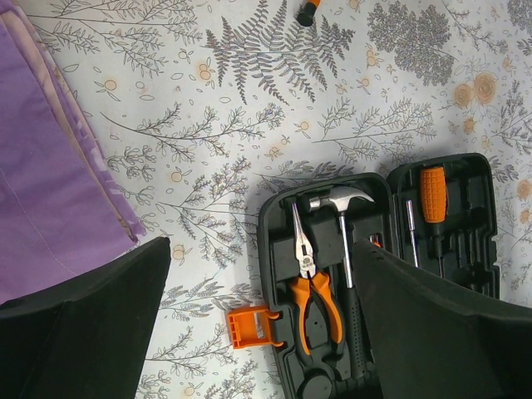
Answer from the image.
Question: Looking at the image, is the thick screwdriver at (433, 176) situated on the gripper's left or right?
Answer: The answer is right.

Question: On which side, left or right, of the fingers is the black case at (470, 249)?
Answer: My answer: right.

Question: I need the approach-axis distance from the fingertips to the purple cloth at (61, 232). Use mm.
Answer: Looks like 47 mm.

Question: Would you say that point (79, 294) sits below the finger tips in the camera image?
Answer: Yes.

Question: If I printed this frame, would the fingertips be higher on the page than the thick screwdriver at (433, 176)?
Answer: No.

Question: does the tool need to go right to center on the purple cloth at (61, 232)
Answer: no

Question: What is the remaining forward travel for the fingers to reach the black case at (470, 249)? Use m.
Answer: 0.12 m more.

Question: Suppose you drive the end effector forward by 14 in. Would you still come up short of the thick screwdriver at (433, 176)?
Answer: no

